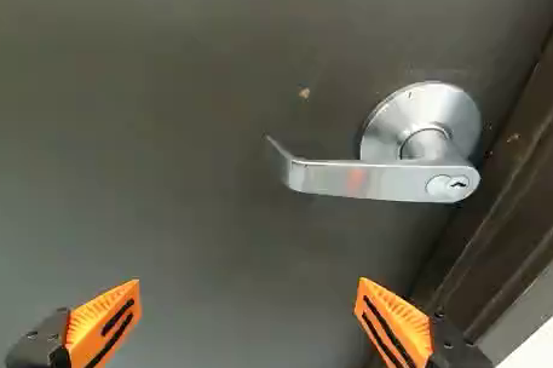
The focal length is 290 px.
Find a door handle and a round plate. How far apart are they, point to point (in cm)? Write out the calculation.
Door handle: pixel (420, 134), depth ~ 21.3 cm
Round plate: pixel (431, 104), depth ~ 20.8 cm
Gap across the image ~ 2.1 cm
Depth gap = 21.3 - 20.8 = 0.5 cm
Straight-line distance = sqrt(gap across the image**2 + depth gap**2) = sqrt(2.1**2 + 0.5**2) = 2.2 cm
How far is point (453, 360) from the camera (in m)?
0.111
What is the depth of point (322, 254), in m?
0.312
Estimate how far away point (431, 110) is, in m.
0.209
